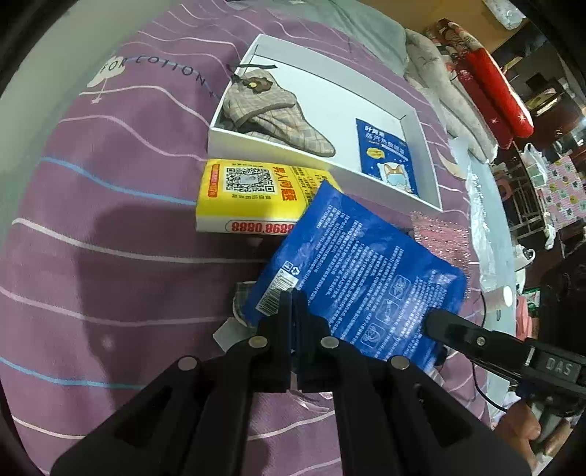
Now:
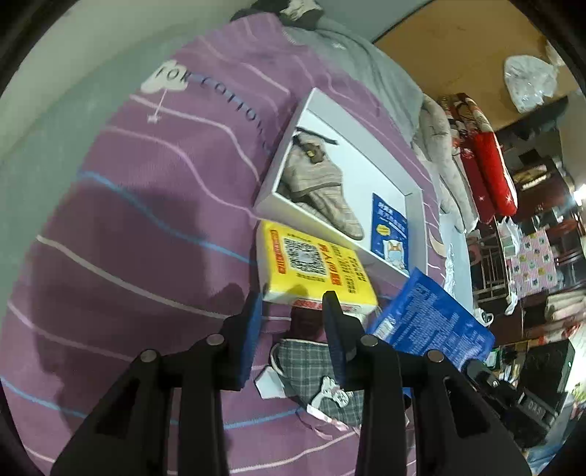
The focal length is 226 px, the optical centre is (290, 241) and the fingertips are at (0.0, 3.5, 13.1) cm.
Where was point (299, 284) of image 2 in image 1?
[234, 205]
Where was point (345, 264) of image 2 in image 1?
[307, 181]
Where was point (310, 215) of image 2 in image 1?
[257, 139]
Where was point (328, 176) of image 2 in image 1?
[275, 99]
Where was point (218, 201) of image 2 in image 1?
[164, 155]
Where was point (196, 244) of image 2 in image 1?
[135, 194]
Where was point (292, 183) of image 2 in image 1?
[232, 113]
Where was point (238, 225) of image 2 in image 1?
[185, 171]
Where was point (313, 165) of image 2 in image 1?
[257, 94]
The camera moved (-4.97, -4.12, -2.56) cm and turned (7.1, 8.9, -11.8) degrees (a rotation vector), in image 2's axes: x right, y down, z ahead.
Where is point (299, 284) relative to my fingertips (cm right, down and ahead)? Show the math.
Match in image 1: (234, 205)
Lens distortion: small
With the camera's turn undone = (234, 205) rotated by (-7.1, -8.9, 11.8) degrees = (202, 217)
Shift in x = 202 − 299 = -97 px
Pixels from centre = 202 − 290 = -88 px
Depth = (focal length × move right − pixels from centre × move ahead) / shift = (226 × (-4.97) − (-88) × (-2.56)) / (-97) = (-1123.22 − 225.28) / (-97) = -1348.5 / (-97) = 13.9 cm
Right of the camera = (x − centre x) × depth / focal length = (299 − 290) × 13.9 / 226 = 0.6 cm
Down from the camera = (y − centre y) × depth / focal length = (284 − 241) × 13.9 / 226 = 2.6 cm
Offset = (right, down, depth) − fingertips = (0.6, 2.6, 13.9) − (0.0, 3.5, 13.1) = (0.6, -0.9, 0.8) cm
Is that point where the fingertips would close? maybe
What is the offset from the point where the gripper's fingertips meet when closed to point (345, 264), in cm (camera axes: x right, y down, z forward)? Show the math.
Match in image 1: (307, 181)
Lens distortion: small
With the camera's turn undone = (307, 181) rotated by (-7.1, -8.9, 11.8) degrees = (281, 211)
Shift in x = 281 − 345 = -64 px
Pixels from centre = 281 − 290 = -9 px
Depth = (focal length × move right − pixels from centre × move ahead) / shift = (226 × (-4.97) − (-9) × (-2.56)) / (-64) = (-1123.22 − 23.04) / (-64) = -1146.26 / (-64) = 17.9 cm
Right of the camera ≈ 4.5 cm
Down from the camera ≈ 1.9 cm
Offset = (right, down, depth) − fingertips = (4.5, 1.9, 17.9) − (0.0, 3.5, 13.1) = (4.5, -1.6, 4.8) cm
Is that point where the fingertips would close? no
